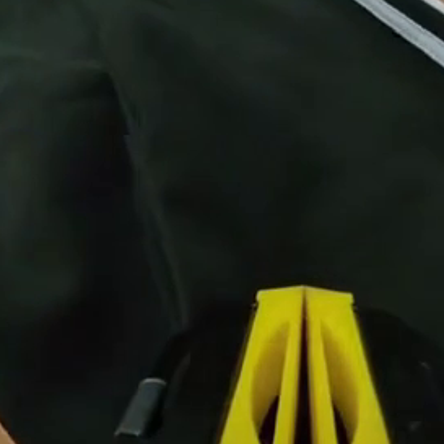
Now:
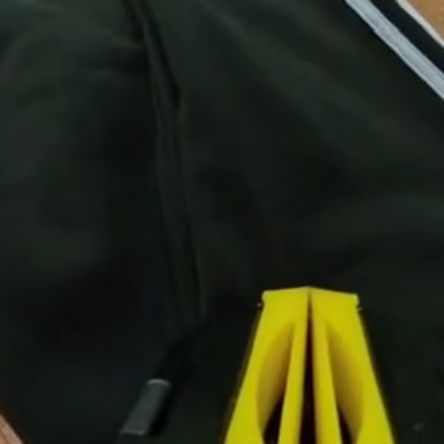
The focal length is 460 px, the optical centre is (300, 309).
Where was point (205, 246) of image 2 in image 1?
[182, 258]
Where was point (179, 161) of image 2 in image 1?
[150, 177]
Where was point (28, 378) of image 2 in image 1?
[33, 410]
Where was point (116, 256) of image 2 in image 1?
[100, 283]
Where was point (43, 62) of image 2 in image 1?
[15, 108]
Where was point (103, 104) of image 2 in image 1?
[74, 137]
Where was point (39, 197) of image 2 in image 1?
[25, 241]
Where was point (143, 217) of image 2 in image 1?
[123, 239]
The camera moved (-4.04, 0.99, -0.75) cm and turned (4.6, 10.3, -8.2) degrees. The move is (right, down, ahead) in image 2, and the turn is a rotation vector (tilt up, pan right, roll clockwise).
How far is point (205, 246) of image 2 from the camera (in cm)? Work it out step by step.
Same point in image 1: (182, 258)
Lens distortion: small
Without the rotation = (182, 258) rotated by (-4.6, -10.3, 8.2) degrees = (97, 270)
Shift in x = 97 - 205 = -108 px
Pixels from centre = 97 - 300 = -203 px
Depth = (focal length · move right - pixels from centre · move ahead) / shift = (460 · (-4.04) - (-203) · (-0.75)) / (-108) = (-1858.4 - 152.25) / (-108) = -2010.65 / (-108) = 18.6 cm
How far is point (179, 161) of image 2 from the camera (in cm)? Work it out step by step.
Same point in image 1: (150, 177)
Lens distortion: too large to triangulate
Estimated depth ≈ 19.2 cm
